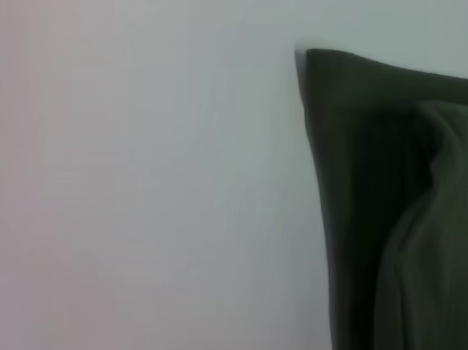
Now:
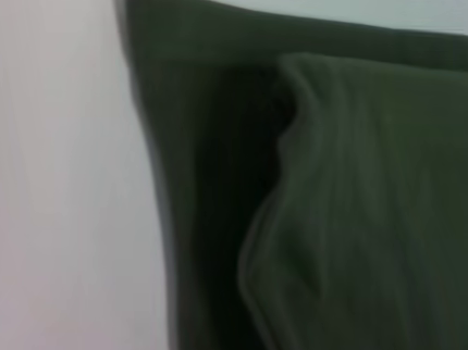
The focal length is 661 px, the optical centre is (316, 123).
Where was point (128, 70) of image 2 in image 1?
[305, 110]
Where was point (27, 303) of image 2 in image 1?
[239, 285]
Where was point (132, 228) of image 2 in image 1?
[307, 235]
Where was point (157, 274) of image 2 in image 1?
[324, 273]
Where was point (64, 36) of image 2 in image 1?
[263, 82]
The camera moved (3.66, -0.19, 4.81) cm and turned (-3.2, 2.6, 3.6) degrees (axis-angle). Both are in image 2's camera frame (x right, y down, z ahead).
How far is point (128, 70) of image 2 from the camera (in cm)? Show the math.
Same point in image 1: (305, 110)
Lens distortion: small
With the camera's turn undone = (305, 110) rotated by (3.2, -2.6, -3.6) degrees = (273, 75)
Disparity in x = 273 − 128 = 145 px
Pixels from centre = 273 − 316 = -43 px
Depth = (focal length × move right − pixels from centre × move ahead) ÷ disparity = (661 × 3.66 − (-43) × 4.81) ÷ 145 = (2419.26 − (-206.83)) ÷ 145 = 2626.09 ÷ 145 = 18.1 cm
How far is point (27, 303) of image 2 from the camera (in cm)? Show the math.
Same point in image 1: (239, 285)
Lens distortion: small
With the camera's turn undone = (239, 285) rotated by (3.2, -2.6, -3.6) degrees = (219, 253)
Disparity in x = 219 − 27 = 192 px
Pixels from centre = 219 − 316 = -97 px
Depth = (focal length × move right − pixels from centre × move ahead) ÷ disparity = (661 × 3.66 − (-97) × 4.81) ÷ 192 = (2419.26 − (-466.57)) ÷ 192 = 2885.83 ÷ 192 = 15.0 cm
